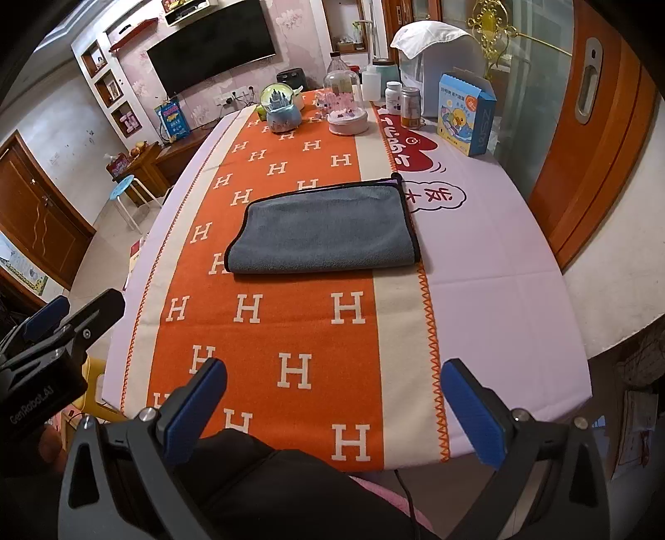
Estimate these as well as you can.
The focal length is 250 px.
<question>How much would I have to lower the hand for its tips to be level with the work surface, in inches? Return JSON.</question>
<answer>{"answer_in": 7}</answer>
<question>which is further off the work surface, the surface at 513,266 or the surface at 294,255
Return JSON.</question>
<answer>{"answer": "surface at 294,255"}</answer>
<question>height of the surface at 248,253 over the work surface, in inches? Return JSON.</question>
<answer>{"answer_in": 1}</answer>
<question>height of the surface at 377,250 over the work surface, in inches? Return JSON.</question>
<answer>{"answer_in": 1}</answer>
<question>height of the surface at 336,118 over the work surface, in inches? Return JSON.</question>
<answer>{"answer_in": 2}</answer>
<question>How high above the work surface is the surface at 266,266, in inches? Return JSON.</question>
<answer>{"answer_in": 1}</answer>
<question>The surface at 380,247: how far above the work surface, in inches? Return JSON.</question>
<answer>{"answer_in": 1}</answer>
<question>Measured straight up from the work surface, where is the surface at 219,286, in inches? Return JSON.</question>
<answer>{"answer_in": 0}</answer>
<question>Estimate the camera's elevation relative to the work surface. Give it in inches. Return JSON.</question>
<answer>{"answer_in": 12}</answer>
